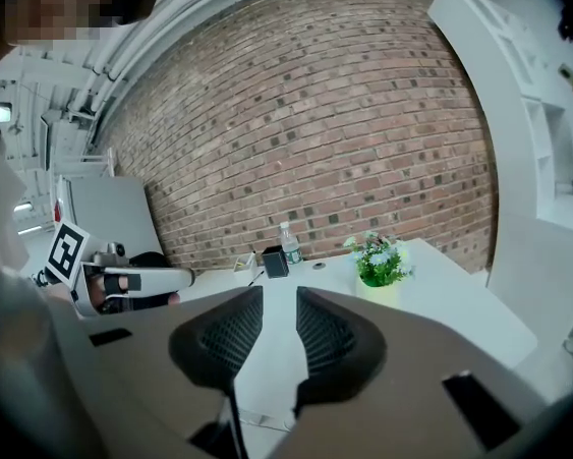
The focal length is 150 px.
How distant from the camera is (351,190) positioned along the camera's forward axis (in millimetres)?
619

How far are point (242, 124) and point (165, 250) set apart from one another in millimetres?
1070

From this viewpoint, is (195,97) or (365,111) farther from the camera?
(195,97)

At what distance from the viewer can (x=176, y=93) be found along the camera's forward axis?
0.64 m

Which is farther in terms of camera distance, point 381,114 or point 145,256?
point 145,256

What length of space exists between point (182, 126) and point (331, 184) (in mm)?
921

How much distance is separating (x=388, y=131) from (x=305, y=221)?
1.767 ft

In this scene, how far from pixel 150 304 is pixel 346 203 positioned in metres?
0.69

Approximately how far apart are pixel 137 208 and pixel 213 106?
2.645 ft

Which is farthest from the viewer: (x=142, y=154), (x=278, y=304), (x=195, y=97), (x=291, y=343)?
(x=142, y=154)

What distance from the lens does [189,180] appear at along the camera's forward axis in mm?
785

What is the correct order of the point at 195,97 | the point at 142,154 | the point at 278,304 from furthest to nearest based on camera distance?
the point at 142,154
the point at 195,97
the point at 278,304

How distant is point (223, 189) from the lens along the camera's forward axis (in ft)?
2.46

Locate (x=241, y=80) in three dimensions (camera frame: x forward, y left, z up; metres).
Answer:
(0.559, 0.223, 0.746)

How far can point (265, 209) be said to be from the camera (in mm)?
729

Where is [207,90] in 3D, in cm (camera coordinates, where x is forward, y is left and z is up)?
(60.2, 44.3, 77.3)

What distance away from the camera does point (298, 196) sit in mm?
678

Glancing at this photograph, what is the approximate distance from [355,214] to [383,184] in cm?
17.4

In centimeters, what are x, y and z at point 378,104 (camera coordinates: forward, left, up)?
(48.1, -39.8, 52.3)

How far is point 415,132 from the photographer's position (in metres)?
0.48

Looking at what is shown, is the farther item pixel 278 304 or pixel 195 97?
pixel 195 97

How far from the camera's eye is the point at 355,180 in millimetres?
603

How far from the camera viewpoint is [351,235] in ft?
2.20
